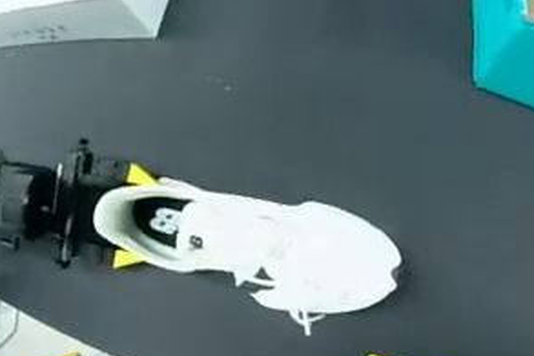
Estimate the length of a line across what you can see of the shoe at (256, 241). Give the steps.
Physical size: about 25.2 cm
Endpoints: (135, 186), (383, 299)
Size in the image = sqrt((383 - 135)^2 + (299 - 186)^2) = 273 px
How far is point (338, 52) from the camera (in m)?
0.400
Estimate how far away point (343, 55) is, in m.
0.398
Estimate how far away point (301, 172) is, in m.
0.404
